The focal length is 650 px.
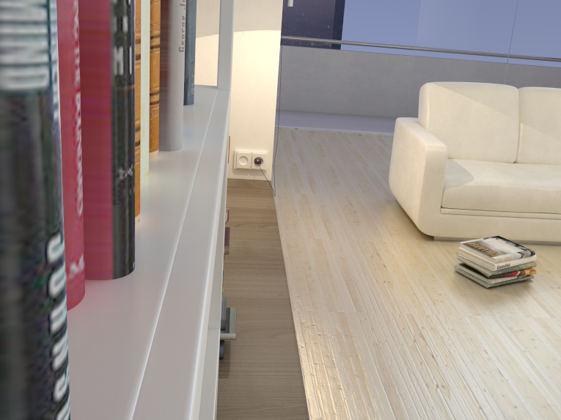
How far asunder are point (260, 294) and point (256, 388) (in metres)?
0.65

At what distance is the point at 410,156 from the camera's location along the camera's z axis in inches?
153

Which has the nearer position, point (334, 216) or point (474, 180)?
point (474, 180)

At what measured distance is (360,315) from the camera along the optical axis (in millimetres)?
2772

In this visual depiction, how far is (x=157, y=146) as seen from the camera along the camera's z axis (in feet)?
2.08

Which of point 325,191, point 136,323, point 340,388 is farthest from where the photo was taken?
point 325,191

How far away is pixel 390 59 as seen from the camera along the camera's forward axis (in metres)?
7.61

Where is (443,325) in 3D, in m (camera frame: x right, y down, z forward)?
(0.69, 0.49, 2.73)

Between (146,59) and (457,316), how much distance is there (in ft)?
8.26

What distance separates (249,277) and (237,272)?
0.07m

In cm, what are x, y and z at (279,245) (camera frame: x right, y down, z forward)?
(-1, 17, 306)

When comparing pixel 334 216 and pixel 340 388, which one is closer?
pixel 340 388

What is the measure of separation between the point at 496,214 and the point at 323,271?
118 cm

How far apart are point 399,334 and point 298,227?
1.31 m

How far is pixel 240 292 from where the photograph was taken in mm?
2534

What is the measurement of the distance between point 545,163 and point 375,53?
12.4 ft

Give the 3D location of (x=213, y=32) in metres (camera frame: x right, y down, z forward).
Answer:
(-0.39, -1.04, 3.85)

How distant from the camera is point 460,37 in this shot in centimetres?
650

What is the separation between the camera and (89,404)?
253 mm

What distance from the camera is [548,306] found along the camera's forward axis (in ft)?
9.79

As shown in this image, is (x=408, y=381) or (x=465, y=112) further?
(x=465, y=112)

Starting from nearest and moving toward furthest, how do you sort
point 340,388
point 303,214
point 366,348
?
point 340,388 → point 366,348 → point 303,214

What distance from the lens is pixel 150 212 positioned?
1.57 ft
